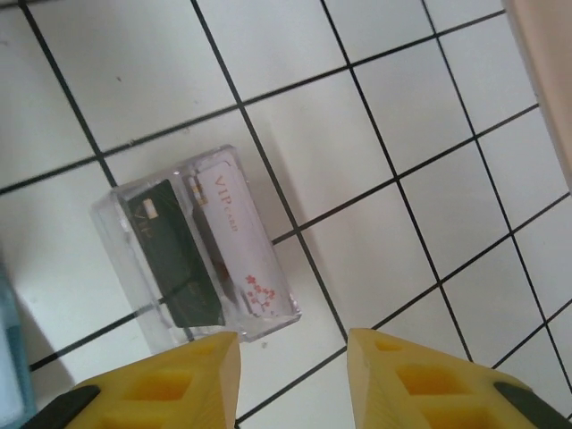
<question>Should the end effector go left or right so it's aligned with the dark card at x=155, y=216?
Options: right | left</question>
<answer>left</answer>
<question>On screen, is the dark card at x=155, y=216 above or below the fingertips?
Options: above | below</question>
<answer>above</answer>
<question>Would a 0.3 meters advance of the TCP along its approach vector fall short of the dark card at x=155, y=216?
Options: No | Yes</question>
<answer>No</answer>
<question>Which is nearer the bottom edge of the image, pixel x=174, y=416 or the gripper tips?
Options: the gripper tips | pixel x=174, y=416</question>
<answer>pixel x=174, y=416</answer>
